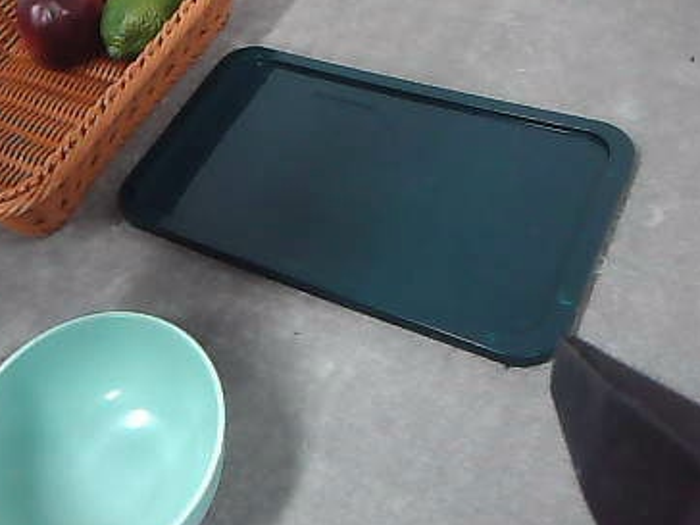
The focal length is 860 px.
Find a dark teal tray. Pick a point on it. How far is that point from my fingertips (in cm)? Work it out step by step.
Where the fingertips would meet: pixel (239, 367), depth ≈ 12.3 cm
Dark teal tray: pixel (450, 214), depth ≈ 47.0 cm
Forward = object depth - fingertip depth = 47.0 - 12.3 = 34.7 cm
Right of the fingertips ≈ 11.7 cm
Down from the fingertips ≈ 0.0 cm
Total distance = √(forward² + right² + down²) = √(34.7² + 11.7² + 0.0²) = 36.6 cm
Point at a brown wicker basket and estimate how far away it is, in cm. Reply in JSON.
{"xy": [10, 137], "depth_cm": 57.6}
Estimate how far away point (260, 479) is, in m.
0.399
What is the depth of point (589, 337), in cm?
41.1
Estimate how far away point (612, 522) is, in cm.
10.6
